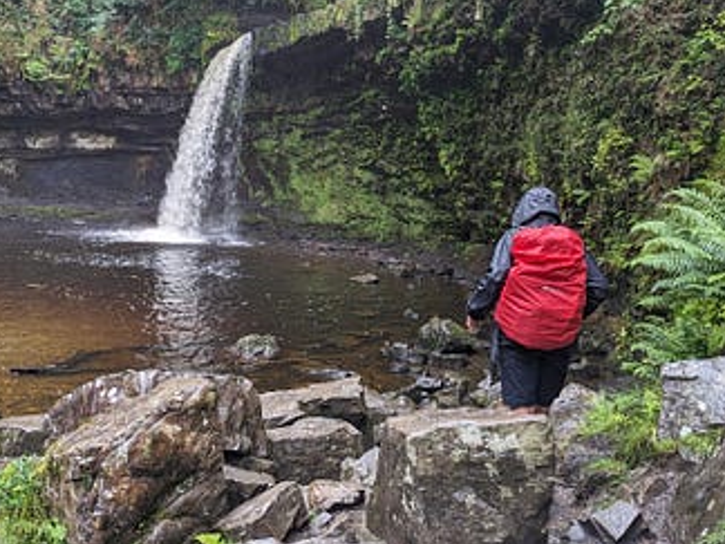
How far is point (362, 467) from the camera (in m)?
4.133
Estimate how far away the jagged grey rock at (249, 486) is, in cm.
373.4
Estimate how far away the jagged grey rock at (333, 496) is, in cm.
353.7
